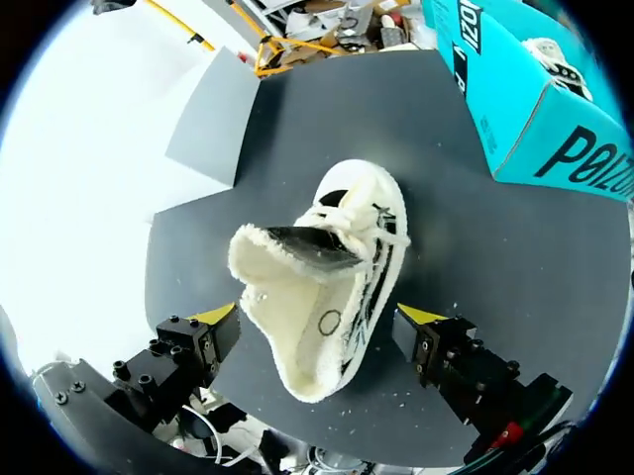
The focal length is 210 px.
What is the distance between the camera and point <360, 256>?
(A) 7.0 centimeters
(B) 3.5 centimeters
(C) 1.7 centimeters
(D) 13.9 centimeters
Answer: D
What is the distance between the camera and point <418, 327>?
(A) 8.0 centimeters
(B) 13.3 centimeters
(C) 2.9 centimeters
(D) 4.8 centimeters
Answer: A
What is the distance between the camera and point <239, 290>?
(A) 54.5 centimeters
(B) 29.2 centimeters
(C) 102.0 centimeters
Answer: B
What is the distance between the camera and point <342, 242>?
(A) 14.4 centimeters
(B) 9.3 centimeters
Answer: A
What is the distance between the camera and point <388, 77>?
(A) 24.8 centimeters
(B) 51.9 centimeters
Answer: A
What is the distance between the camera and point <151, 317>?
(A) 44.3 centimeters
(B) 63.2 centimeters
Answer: A
